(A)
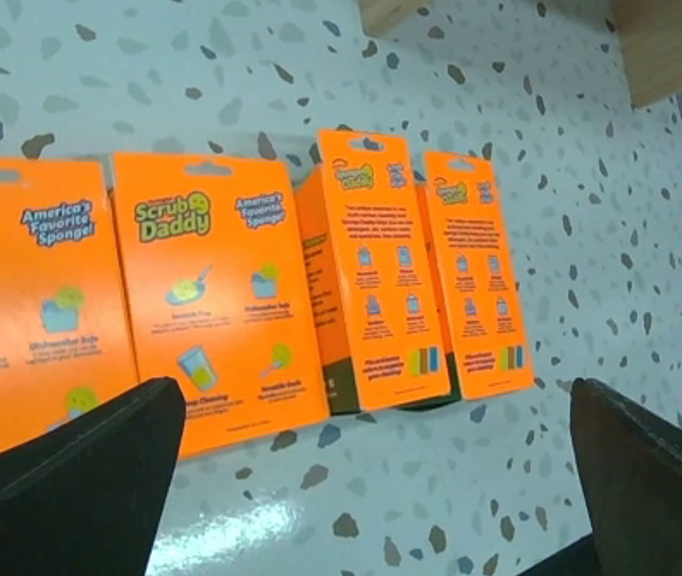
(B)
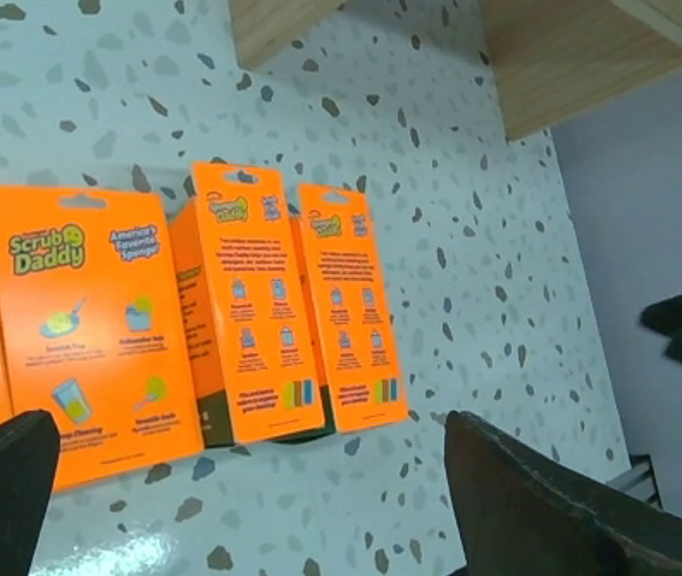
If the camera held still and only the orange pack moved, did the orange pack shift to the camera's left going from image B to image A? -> no
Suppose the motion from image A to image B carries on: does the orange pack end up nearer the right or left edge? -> left
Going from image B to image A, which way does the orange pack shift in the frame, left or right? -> right
